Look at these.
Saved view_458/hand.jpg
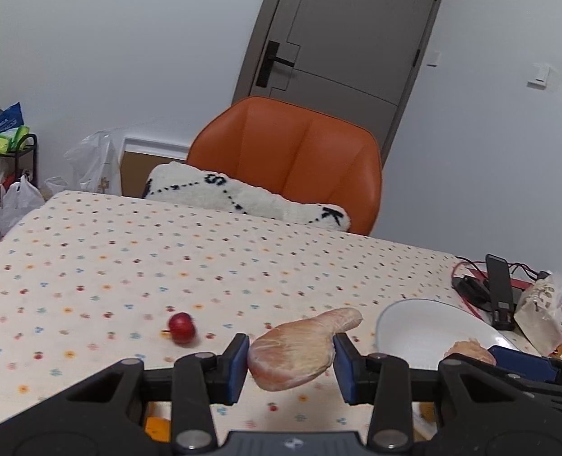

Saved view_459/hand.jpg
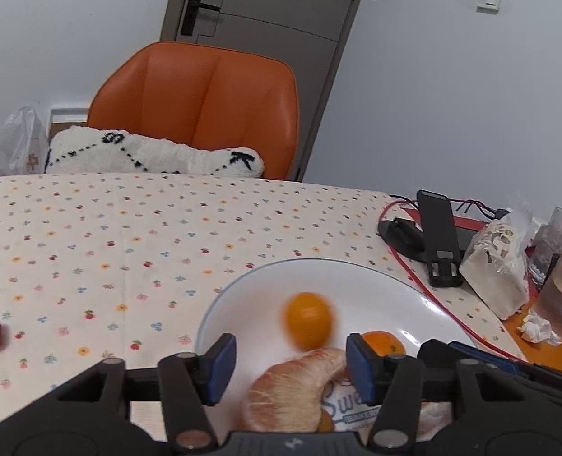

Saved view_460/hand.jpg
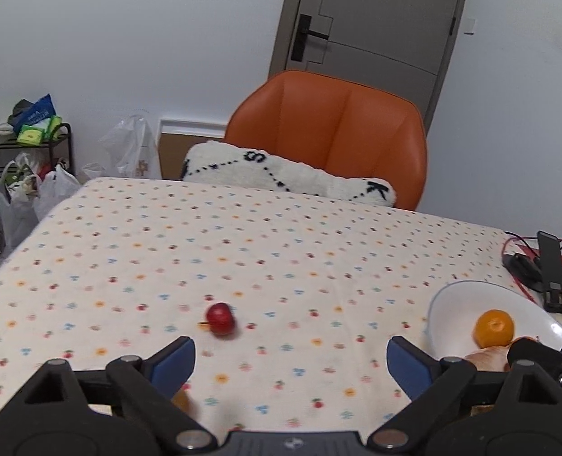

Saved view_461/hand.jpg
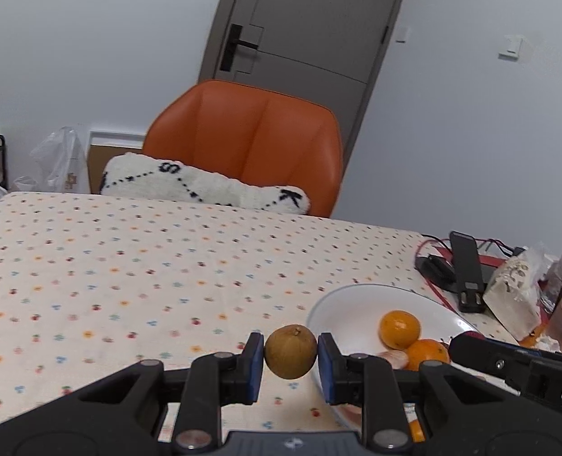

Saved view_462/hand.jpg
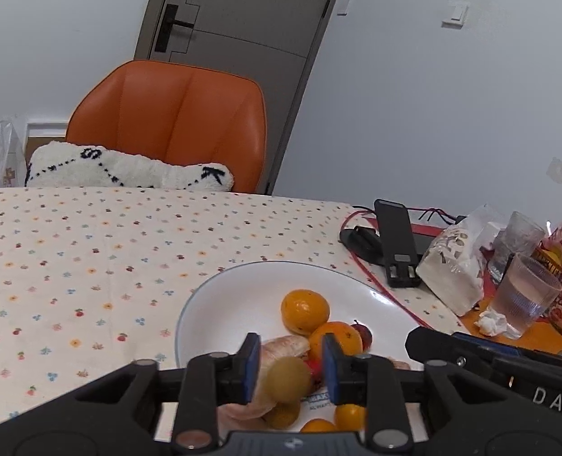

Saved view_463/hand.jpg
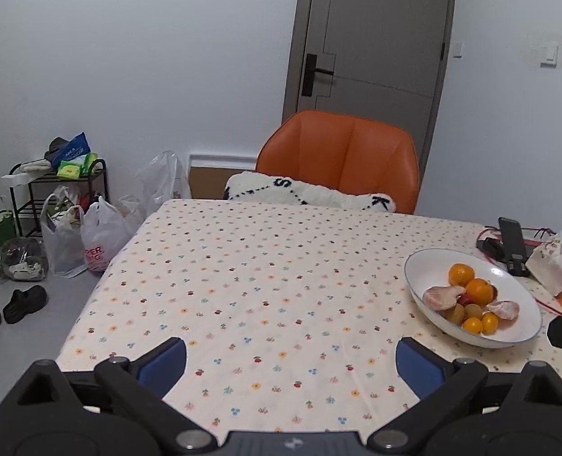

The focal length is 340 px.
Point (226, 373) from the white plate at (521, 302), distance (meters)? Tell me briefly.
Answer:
Roughly 0.399m in a straight line.
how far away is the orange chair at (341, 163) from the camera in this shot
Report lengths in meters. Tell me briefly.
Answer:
About 0.989m from the camera.
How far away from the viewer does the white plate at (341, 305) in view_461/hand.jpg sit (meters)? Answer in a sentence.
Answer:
The white plate at (341, 305) in view_461/hand.jpg sits about 0.289m away.
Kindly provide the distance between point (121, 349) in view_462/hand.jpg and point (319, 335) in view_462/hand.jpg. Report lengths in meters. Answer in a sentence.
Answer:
The distance is about 0.145m.
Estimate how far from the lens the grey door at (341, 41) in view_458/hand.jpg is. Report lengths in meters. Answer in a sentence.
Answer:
The camera is 1.481m from the grey door at (341, 41) in view_458/hand.jpg.
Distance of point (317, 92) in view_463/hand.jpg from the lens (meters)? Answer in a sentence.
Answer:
The camera is 1.691m from point (317, 92) in view_463/hand.jpg.
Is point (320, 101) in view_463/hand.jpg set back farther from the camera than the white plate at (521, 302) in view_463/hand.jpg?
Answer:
yep
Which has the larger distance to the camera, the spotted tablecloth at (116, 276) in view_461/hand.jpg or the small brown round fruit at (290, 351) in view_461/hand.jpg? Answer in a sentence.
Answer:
The spotted tablecloth is the more distant one.
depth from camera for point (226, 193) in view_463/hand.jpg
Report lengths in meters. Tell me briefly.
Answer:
Approximately 0.941m.
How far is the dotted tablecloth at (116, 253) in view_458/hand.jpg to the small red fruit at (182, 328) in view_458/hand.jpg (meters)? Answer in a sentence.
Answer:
They're about 0.142m apart.
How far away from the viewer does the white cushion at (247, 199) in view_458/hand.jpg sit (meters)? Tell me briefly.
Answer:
Close to 0.739m.
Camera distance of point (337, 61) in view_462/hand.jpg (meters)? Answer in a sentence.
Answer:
I'd estimate 1.446m.
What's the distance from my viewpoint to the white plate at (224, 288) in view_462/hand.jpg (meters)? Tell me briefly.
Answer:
Somewhere near 0.253m.
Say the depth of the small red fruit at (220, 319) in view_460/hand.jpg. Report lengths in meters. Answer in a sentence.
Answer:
I'd estimate 0.228m.
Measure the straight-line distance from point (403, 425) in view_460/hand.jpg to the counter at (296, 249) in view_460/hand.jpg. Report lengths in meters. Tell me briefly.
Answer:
0.296m
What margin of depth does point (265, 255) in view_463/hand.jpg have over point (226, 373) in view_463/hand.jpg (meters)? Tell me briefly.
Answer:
Roughly 0.196m farther from the camera.
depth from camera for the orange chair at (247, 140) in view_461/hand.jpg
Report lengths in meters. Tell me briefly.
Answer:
0.799m, roughly.
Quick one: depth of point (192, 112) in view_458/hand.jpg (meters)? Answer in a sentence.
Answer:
It's roughly 1.535m from the lens.
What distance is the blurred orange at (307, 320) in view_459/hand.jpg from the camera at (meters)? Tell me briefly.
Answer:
Close to 0.215m.
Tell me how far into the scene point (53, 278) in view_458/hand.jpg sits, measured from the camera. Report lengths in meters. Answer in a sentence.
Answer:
The depth is 0.260m.
